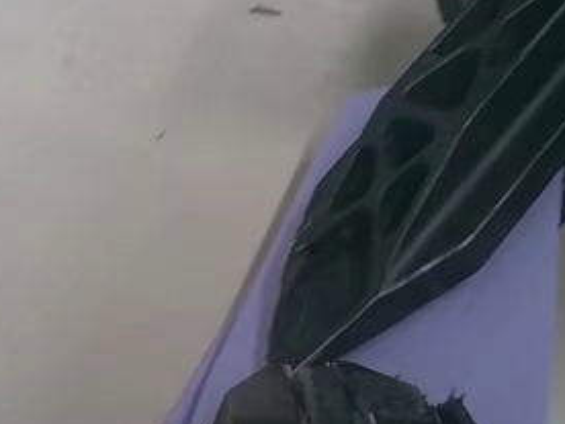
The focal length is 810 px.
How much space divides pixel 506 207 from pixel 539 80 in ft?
0.060

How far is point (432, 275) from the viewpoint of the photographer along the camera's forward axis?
0.103 m

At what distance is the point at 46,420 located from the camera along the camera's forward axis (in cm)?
12.6

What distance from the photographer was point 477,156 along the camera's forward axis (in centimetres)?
10.7

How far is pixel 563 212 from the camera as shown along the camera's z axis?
116 millimetres

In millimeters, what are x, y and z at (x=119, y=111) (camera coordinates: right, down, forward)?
(-35, -21, 175)

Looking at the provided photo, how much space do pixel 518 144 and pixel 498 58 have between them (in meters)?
0.013

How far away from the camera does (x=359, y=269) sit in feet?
0.345

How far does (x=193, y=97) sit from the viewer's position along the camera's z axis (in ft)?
0.592

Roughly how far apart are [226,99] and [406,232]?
8.6 centimetres

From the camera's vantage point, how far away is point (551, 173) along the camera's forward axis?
0.365 ft

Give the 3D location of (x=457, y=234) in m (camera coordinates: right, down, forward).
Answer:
(0.022, 0.003, 0.104)

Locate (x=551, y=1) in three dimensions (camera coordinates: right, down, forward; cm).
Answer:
(3.7, -2.9, 11.7)

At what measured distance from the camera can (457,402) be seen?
0.095m

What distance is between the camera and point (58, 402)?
128mm

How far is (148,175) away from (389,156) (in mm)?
65

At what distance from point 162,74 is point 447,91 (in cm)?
8.4
